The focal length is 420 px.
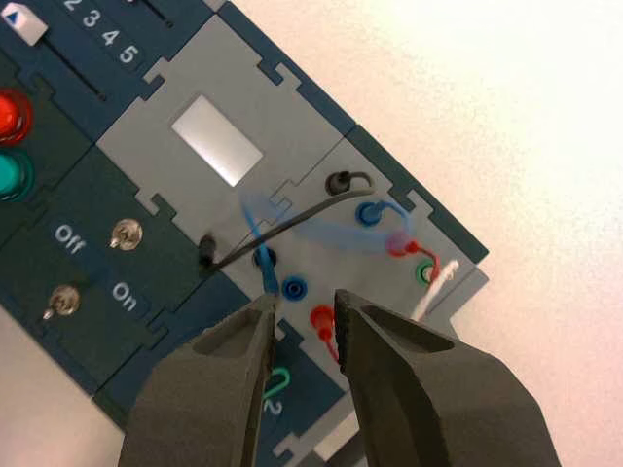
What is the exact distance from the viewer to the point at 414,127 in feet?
0.947

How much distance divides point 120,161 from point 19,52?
88mm

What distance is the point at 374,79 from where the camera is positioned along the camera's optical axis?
288mm

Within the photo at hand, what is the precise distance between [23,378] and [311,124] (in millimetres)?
300

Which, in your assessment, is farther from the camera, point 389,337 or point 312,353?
point 312,353

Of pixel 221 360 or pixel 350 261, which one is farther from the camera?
pixel 350 261

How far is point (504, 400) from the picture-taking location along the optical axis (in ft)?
0.244

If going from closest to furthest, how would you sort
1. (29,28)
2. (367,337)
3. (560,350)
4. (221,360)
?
1. (221,360)
2. (367,337)
3. (29,28)
4. (560,350)

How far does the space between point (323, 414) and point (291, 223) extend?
10.7 centimetres

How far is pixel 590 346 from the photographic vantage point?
0.297 metres

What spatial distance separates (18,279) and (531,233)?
0.329 meters

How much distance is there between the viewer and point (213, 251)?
0.743ft

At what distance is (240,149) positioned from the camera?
0.747ft

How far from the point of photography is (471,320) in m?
0.295

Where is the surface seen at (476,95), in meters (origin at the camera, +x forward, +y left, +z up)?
(0.291, -0.111, 0.094)

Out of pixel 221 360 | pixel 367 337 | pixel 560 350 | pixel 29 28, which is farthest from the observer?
pixel 560 350

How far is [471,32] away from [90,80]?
24.9cm

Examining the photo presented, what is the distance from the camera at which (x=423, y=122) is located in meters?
0.289

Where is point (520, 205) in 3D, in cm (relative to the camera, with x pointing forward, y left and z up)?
(29.4, -14.2, 1.9)

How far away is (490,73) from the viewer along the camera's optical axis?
0.955 ft

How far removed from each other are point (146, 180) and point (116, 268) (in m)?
0.053

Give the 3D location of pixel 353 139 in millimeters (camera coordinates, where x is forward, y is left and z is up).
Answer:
(228, -22, 51)

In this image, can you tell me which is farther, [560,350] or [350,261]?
[560,350]
